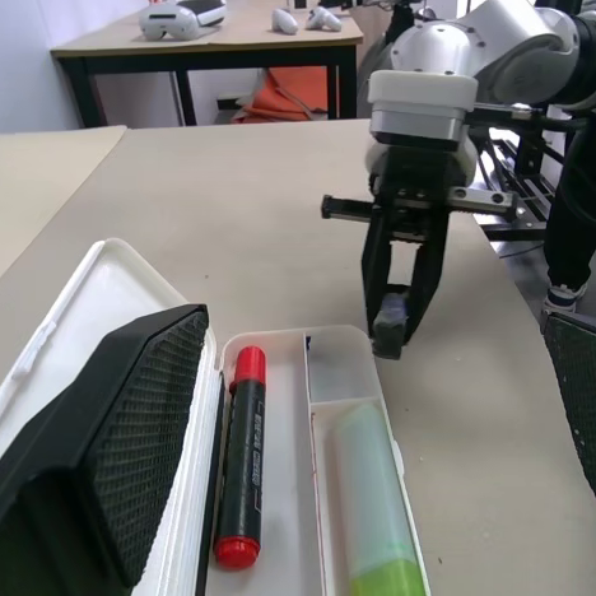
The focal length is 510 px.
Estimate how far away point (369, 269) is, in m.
0.27
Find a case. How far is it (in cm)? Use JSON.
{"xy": [322, 376], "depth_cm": 29.1}
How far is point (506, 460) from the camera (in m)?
0.25
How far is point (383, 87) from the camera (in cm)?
24.1
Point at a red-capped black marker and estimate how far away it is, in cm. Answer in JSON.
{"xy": [237, 541], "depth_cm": 20.7}
